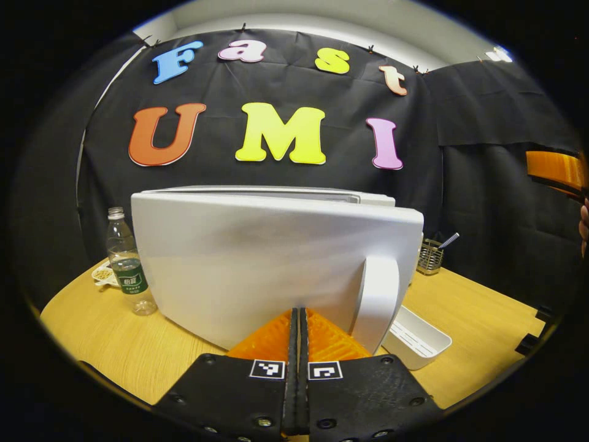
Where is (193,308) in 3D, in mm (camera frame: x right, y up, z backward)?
(-120, -115, -187)

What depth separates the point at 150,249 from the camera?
184mm

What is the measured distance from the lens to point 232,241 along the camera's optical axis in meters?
0.14

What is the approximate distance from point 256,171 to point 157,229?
21.66 inches

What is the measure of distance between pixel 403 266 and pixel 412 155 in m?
0.89

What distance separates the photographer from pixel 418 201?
2.539 feet

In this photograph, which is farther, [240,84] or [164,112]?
[240,84]

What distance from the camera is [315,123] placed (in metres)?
0.70

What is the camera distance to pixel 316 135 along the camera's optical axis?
708mm

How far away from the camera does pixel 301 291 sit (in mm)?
135

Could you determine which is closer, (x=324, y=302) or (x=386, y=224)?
(x=386, y=224)

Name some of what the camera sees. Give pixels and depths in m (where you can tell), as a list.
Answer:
- utensil holder (431,256): 0.444 m
- snack dish (102,274)
- water bottle (128,270)

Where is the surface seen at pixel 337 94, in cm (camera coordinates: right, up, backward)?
(18.4, 65.6, -70.1)

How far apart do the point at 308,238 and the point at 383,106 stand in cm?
96.8

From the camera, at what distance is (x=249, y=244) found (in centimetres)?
13.7

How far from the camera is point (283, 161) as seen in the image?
2.288 feet

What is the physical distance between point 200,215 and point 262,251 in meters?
0.06

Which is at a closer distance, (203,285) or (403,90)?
(203,285)
